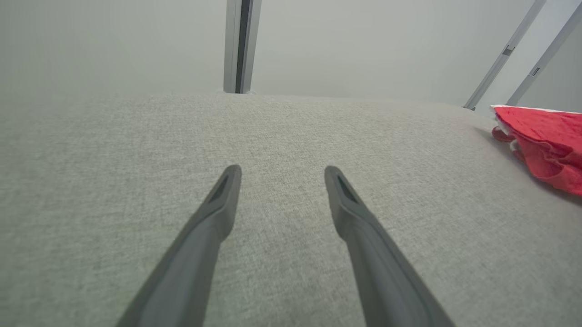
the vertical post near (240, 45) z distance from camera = 52 centimeters
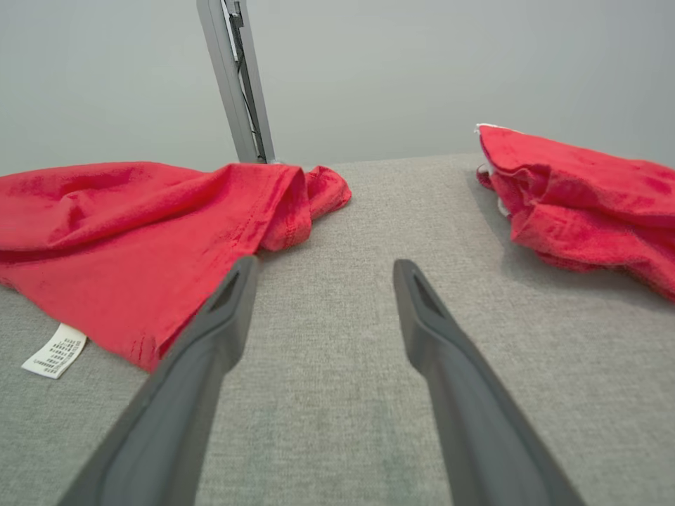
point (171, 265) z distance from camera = 19 centimeters
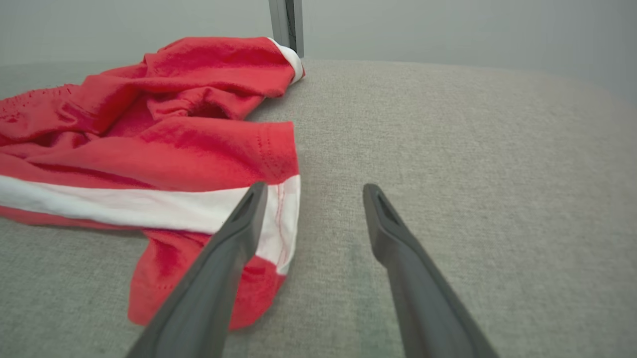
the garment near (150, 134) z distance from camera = 15 centimeters
